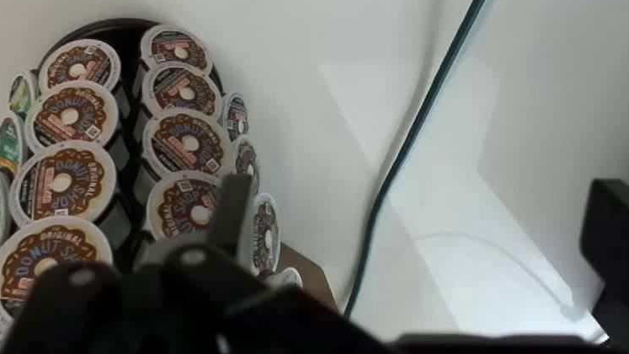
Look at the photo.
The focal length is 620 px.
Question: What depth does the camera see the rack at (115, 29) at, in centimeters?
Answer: 43.0 centimeters

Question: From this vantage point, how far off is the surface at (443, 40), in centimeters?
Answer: 52.9 centimeters

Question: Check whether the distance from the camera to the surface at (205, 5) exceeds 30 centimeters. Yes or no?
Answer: Yes

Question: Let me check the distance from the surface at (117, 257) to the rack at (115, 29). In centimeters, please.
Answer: 21.5 centimeters

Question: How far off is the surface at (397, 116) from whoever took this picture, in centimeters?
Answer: 56.7 centimeters

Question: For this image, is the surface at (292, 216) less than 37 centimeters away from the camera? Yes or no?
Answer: No

